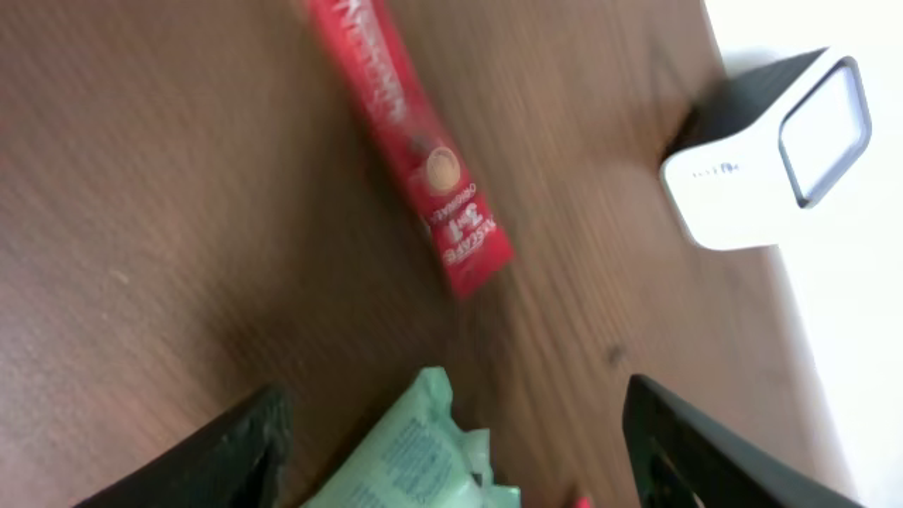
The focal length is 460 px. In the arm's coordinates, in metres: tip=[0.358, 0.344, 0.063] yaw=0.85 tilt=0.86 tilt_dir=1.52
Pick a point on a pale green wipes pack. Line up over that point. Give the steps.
Pale green wipes pack: pixel (415, 466)
Where the gripper would land: (298, 367)
Offset right in the image ≈ 0.031 m
Offset up in the image ≈ -0.032 m
Image right, in the arm's axes = (cos(yaw), sin(yaw)) = (cos(0.85), sin(0.85)) = (0.660, 0.751)
Image up, in the arm's axes = (-sin(yaw), cos(yaw)) = (-0.751, 0.660)
Move = offset right × image right + offset up × image up = 0.031 × (0.660, 0.751) + (-0.032) × (-0.751, 0.660) = (0.044, 0.002) m
Goal = tip + move = (0.358, 0.344) + (0.044, 0.002) = (0.402, 0.346) m
Length of the move = √(0.044² + 0.002²) = 0.044 m
Already lined up (within 0.02 m)? 0.044 ≥ 0.02, so no
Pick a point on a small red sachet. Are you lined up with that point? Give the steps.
Small red sachet: pixel (364, 47)
Where the gripper would land: (298, 367)
Offset right in the image ≈ 0.019 m
Offset up in the image ≈ 0.113 m
Image right, in the arm's axes = (cos(yaw), sin(yaw)) = (cos(0.85), sin(0.85)) = (0.660, 0.751)
Image up, in the arm's axes = (-sin(yaw), cos(yaw)) = (-0.751, 0.660)
Move = offset right × image right + offset up × image up = 0.019 × (0.660, 0.751) + 0.113 × (-0.751, 0.660) = (-0.072, 0.089) m
Goal = tip + move = (0.358, 0.344) + (-0.072, 0.089) = (0.286, 0.433) m
Length of the move = √((-0.072)² + 0.089²) = 0.114 m
Lined up (within 0.02 m)? 0.114 ≥ 0.02, so no
